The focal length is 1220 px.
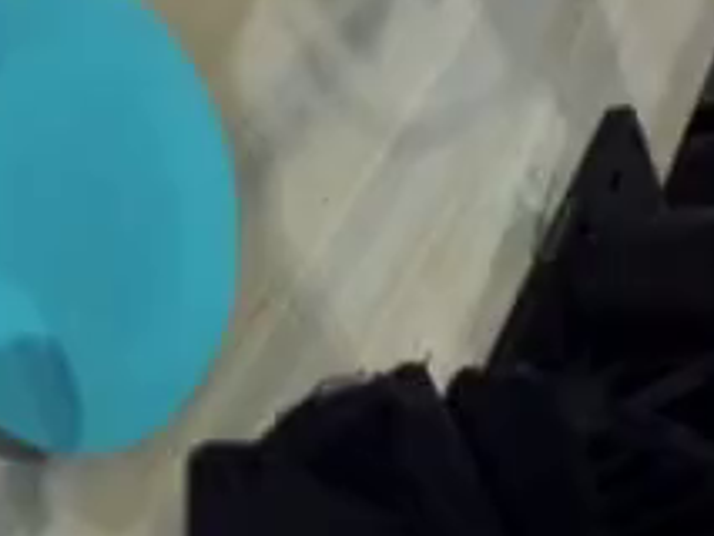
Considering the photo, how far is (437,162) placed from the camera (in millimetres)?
449

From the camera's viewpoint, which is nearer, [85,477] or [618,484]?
[618,484]

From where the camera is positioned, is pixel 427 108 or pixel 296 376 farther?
pixel 427 108

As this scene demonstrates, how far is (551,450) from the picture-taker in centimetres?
17.2

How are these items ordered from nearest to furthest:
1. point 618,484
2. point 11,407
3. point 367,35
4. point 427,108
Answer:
point 618,484 < point 11,407 < point 367,35 < point 427,108

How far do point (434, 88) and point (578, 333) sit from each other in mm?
123

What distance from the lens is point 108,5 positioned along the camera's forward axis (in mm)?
295

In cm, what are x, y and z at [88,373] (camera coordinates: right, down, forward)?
(-6.3, 2.5, 28.2)

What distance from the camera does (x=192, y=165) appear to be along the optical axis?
1.045 ft

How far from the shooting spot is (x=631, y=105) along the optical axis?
61.9 centimetres

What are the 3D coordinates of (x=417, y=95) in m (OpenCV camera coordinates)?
(0.020, -0.060, 0.440)

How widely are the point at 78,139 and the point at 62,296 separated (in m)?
0.038

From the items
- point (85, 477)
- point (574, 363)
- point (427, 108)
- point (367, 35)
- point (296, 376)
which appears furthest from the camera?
point (574, 363)

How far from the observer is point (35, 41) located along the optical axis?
0.900 ft

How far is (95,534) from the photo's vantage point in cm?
28.6

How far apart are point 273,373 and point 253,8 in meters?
0.107

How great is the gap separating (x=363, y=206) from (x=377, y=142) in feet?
0.078

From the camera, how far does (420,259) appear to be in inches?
17.09

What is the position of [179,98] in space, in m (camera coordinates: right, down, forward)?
(-0.046, -0.044, 0.315)

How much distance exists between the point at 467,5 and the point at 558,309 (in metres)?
0.125

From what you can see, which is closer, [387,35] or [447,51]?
[387,35]

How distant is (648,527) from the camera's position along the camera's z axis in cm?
16.2
